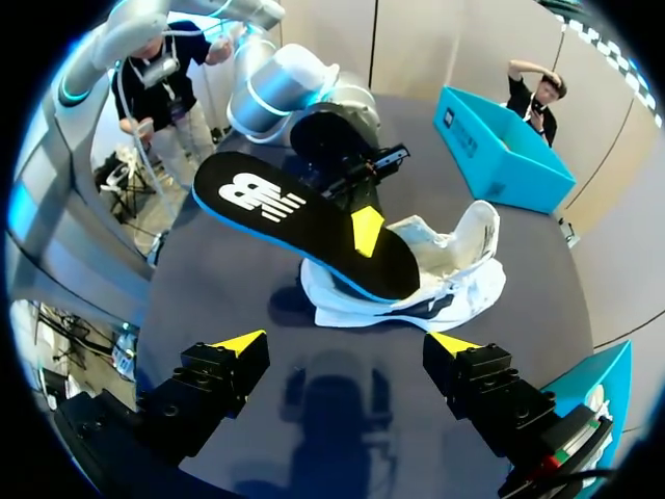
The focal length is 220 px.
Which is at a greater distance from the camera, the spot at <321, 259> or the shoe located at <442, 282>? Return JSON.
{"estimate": "shoe located at <442, 282>"}

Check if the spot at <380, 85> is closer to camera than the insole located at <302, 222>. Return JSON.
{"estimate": false}

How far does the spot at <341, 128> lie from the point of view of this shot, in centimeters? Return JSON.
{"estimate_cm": 19.1}

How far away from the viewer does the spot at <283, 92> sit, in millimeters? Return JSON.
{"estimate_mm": 238}

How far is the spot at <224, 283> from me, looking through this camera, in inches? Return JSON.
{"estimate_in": 11.7}

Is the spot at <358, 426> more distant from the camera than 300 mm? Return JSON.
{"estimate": false}

